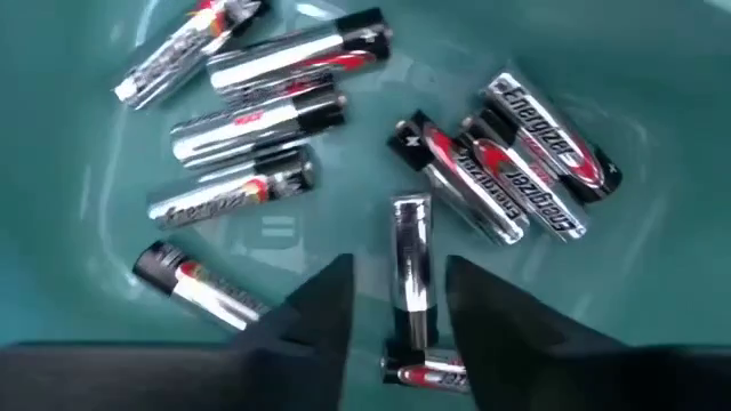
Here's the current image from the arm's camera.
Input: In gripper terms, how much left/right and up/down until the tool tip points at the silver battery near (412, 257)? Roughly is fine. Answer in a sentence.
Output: Go 3 mm to the right and 2 mm up.
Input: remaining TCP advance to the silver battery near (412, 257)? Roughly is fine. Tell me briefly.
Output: 7 mm forward.
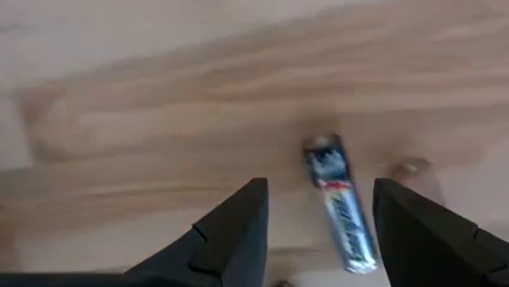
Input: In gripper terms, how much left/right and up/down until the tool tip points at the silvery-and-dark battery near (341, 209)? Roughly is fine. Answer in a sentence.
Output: Go 10 mm to the right and 15 mm down.
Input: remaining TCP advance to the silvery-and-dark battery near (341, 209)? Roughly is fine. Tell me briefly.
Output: 18 mm forward.
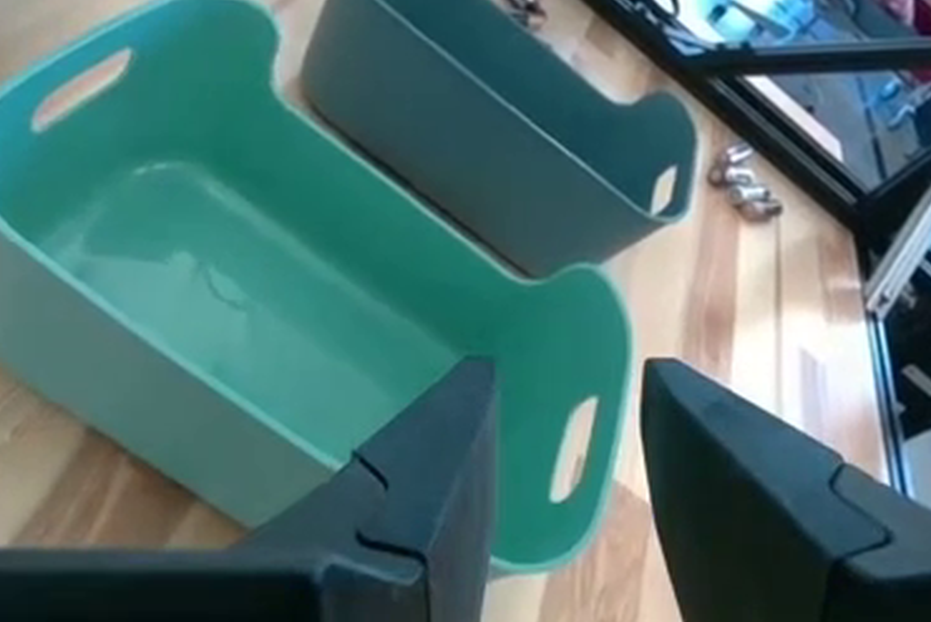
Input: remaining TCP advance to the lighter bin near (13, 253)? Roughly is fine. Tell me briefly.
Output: 80 mm forward.
